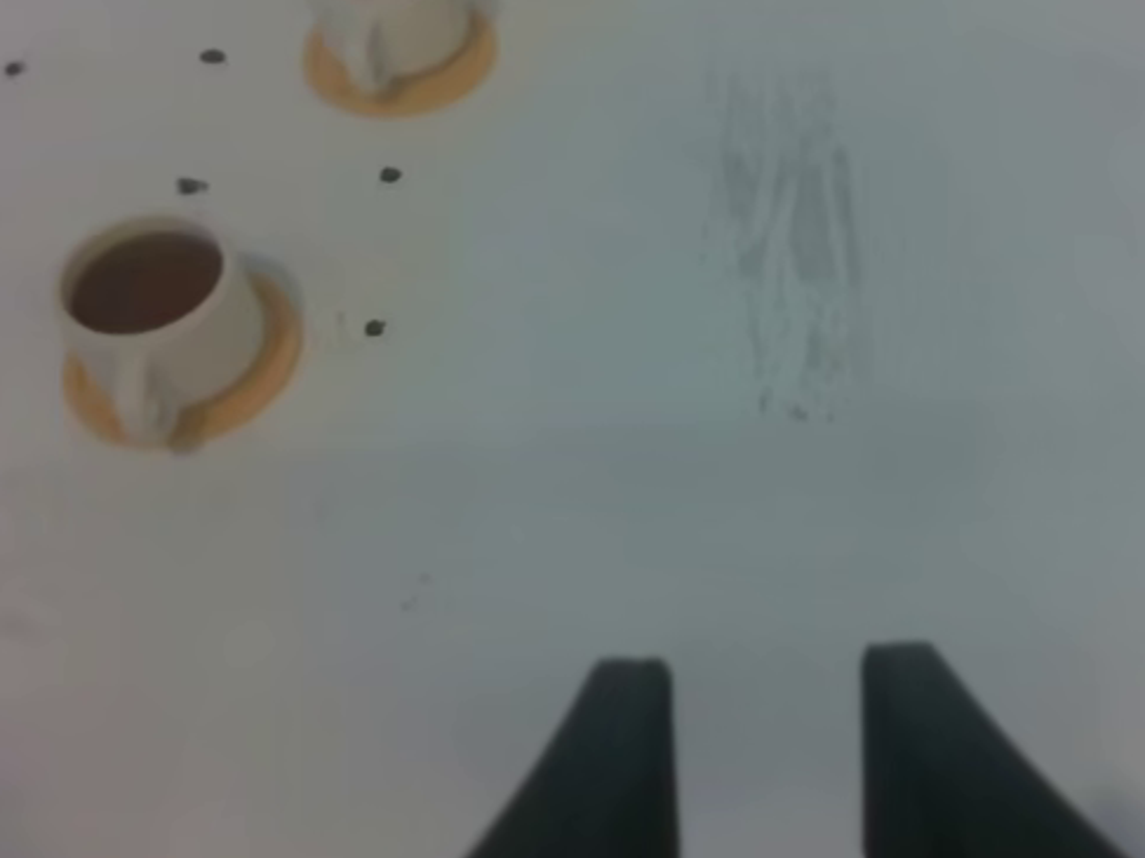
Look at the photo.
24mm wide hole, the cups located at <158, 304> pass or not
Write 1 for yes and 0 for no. 0
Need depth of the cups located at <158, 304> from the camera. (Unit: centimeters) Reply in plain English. From the lens, the cups located at <158, 304> is about 38.6cm away.
